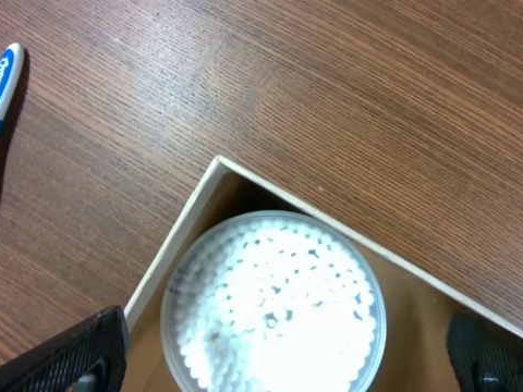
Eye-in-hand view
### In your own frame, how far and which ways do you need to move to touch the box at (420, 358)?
0.071 m to the right, 0.098 m down and 0.073 m forward.

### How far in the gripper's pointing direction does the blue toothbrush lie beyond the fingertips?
0.150 m.

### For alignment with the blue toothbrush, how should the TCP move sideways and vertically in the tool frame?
0.174 m to the left and 0.052 m up.

